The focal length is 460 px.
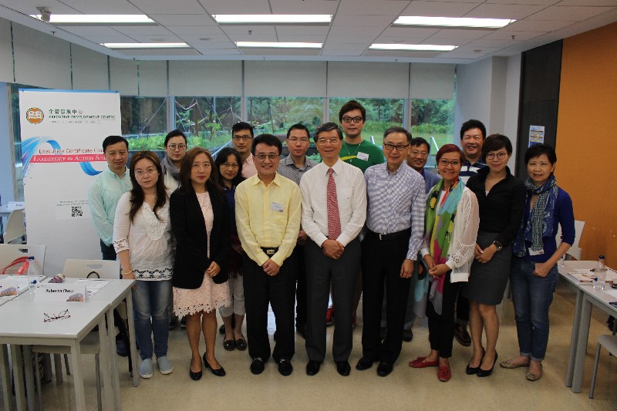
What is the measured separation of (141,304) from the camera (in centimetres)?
321

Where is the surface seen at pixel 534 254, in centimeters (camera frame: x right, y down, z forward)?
(154, 33, 313)

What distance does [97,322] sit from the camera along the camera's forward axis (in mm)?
2562

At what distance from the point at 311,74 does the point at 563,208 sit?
22.7 ft

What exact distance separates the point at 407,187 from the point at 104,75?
732 cm

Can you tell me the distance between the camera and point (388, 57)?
8.20 m

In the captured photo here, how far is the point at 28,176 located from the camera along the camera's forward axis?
450cm

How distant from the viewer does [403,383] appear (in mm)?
3248

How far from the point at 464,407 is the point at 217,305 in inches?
69.8

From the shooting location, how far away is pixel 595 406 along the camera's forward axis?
298 centimetres

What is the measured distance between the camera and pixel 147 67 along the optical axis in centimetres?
921

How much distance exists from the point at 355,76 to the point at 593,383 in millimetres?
7281

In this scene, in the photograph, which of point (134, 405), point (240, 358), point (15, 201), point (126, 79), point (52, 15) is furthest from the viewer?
point (126, 79)

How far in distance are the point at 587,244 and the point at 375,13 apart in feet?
12.2

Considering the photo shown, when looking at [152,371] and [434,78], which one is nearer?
[152,371]

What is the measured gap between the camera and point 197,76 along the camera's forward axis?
9273mm

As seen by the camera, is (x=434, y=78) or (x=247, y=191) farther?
(x=434, y=78)

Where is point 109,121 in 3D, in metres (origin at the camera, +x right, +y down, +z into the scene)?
(-2.00, -0.84, 4.61)

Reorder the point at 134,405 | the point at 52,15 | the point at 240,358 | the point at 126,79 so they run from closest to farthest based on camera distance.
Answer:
the point at 134,405 → the point at 240,358 → the point at 52,15 → the point at 126,79

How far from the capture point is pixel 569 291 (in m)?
5.13

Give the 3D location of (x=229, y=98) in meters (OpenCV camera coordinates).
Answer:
(-1.62, -2.20, 9.41)

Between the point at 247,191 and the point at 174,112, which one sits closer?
the point at 247,191

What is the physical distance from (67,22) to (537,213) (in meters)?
5.54
